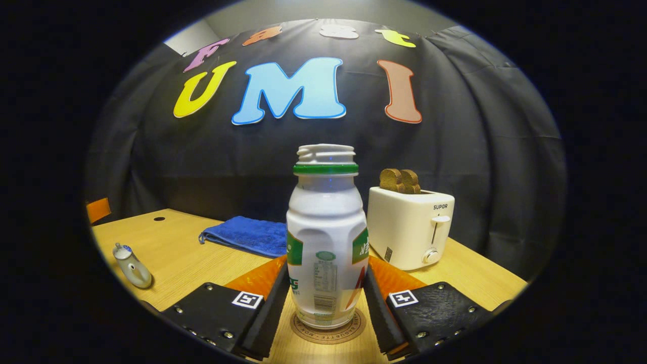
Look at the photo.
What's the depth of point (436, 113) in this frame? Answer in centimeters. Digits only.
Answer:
39.1
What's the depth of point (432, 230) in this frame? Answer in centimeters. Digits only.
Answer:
21.2
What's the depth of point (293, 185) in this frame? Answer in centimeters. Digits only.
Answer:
44.9
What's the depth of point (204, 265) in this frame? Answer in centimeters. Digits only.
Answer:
20.7
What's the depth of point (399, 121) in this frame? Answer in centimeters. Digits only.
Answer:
40.5
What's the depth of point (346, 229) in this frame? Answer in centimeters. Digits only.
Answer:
7.4
